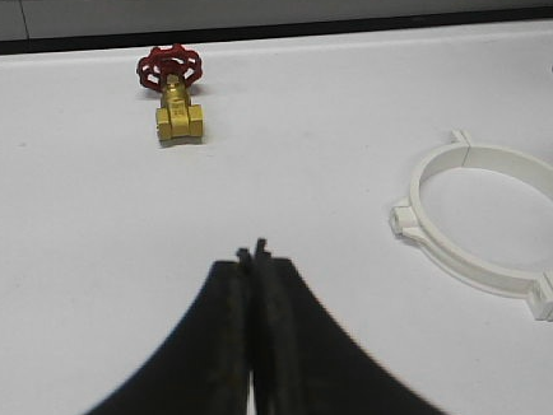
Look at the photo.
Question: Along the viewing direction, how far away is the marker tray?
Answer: I can't see the marker tray here.

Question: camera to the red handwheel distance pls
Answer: 48.9 centimetres

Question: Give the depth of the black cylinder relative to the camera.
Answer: This image doesn't seem to have a black cylinder in it.

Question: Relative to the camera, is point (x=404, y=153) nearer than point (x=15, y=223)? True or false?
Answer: false

